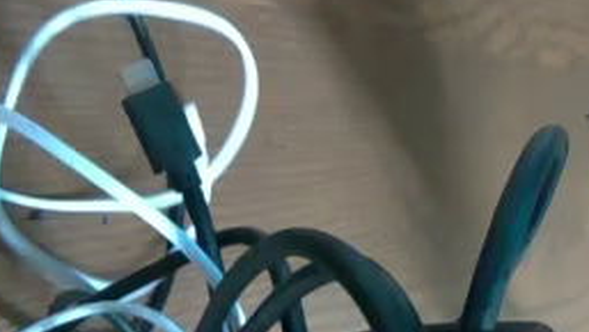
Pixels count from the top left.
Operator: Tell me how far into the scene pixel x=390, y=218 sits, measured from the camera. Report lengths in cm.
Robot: Looks like 44.7 centimetres.
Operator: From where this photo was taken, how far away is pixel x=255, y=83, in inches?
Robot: Estimated at 14.0 inches.
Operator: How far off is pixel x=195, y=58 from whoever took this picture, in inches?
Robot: 13.1 inches from the camera.
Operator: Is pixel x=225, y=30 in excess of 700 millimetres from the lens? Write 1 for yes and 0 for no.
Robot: 0
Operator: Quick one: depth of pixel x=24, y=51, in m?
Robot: Roughly 0.271 metres.
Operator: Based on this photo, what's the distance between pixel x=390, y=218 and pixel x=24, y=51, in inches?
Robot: About 9.4 inches, straight-line.
